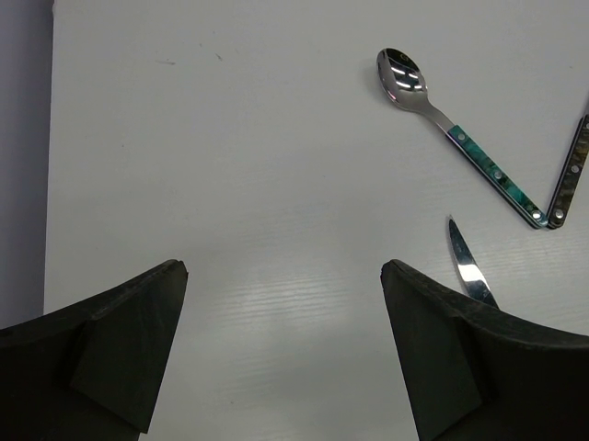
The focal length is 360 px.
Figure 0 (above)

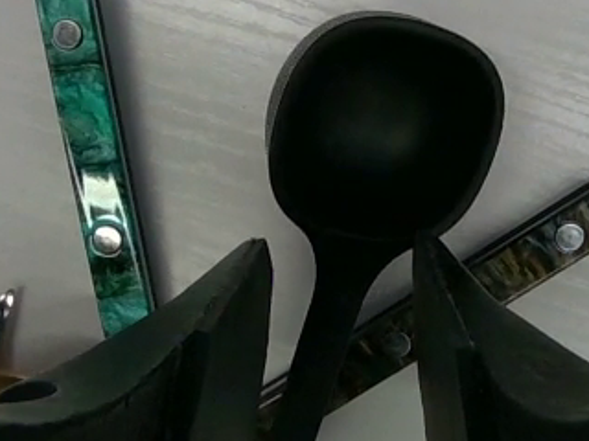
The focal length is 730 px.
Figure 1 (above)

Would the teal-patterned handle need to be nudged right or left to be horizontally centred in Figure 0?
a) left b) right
a)
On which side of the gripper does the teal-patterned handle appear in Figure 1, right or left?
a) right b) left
b)
